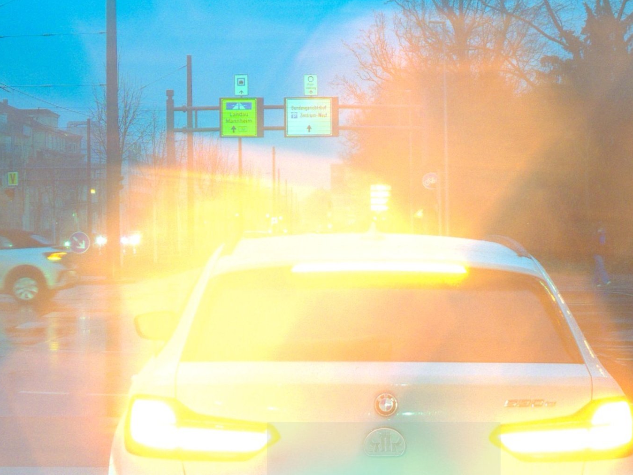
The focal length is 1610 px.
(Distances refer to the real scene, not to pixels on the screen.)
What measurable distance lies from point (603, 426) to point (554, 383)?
21 centimetres

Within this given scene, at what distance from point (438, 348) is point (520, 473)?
0.45m

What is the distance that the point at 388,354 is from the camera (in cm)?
489

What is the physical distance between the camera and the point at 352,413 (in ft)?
15.9

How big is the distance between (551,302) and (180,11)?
213ft

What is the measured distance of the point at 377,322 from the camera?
4.88m

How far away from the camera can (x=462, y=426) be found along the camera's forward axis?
15.9 ft

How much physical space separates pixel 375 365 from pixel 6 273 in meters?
28.1

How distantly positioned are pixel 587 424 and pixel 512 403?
24 centimetres

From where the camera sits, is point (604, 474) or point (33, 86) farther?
point (33, 86)

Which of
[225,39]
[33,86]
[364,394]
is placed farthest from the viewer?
[225,39]

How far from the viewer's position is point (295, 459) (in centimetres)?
490

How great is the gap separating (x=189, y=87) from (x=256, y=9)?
440cm

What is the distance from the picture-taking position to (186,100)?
2722 inches

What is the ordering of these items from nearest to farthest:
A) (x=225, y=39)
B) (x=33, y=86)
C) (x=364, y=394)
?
(x=364, y=394)
(x=33, y=86)
(x=225, y=39)

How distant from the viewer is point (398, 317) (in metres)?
4.93

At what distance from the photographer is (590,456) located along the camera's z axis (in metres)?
4.90

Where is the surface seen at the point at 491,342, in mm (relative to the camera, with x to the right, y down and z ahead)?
(533, 320, 4907)

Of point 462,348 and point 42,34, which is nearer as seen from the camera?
point 462,348

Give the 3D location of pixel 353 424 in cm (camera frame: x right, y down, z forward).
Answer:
(11, 56, 486)

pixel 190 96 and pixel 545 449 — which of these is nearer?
pixel 545 449

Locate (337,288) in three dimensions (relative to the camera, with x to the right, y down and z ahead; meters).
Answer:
(0.07, 0.16, 4.93)

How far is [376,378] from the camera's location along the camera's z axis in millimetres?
4899
